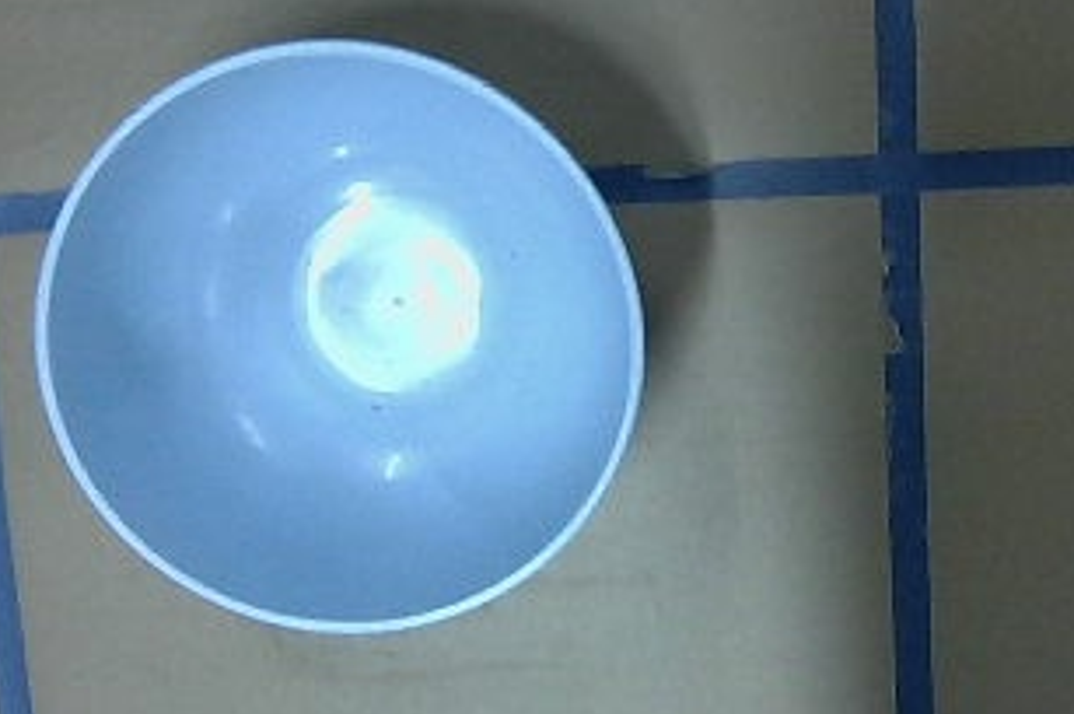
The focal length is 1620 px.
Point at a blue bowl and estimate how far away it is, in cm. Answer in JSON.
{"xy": [337, 337], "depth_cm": 41.3}
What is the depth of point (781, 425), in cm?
41.9
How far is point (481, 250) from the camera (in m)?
0.408
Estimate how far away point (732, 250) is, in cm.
41.1
